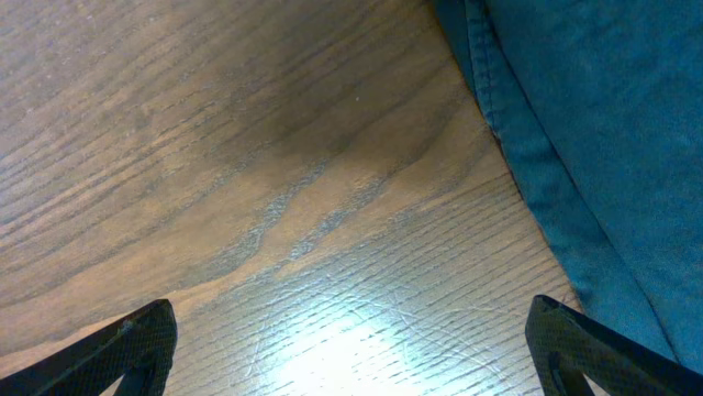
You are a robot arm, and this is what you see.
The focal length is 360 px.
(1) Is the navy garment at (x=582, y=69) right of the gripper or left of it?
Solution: right
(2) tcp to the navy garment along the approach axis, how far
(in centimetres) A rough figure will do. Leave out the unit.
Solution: 9
